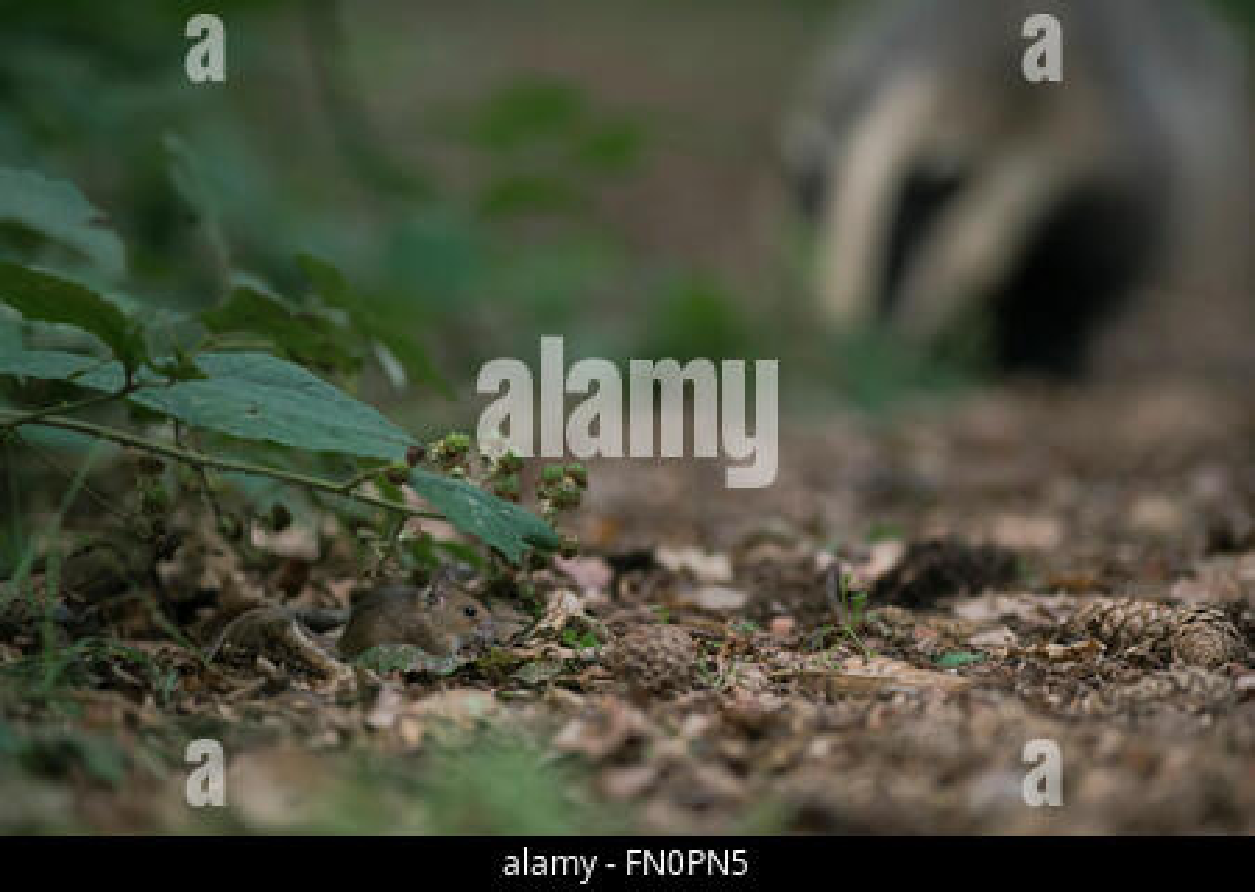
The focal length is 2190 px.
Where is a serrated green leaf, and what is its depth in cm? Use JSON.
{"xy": [277, 408], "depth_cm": 93.6}
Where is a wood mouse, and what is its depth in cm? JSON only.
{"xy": [416, 620], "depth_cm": 105.2}
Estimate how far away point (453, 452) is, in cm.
101.7
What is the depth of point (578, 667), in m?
1.040
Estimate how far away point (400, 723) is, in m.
0.956
